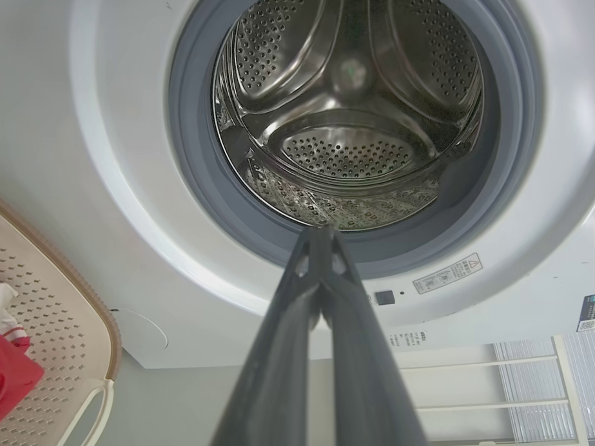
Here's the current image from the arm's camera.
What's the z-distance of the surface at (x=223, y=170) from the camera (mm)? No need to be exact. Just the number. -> 400
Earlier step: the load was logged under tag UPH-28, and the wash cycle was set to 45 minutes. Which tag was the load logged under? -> The load was logged under tag UPH-28.
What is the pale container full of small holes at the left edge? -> A laundry basket
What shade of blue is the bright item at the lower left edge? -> The bright item at the lower left edge isn't blue; it is red.
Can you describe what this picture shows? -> A gripper points toward the open, empty metal drum of a white front-loading washing machine, with a perforated laundry basket at the left and a white rack at the lower right.
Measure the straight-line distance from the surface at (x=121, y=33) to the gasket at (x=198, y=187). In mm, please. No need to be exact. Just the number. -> 154
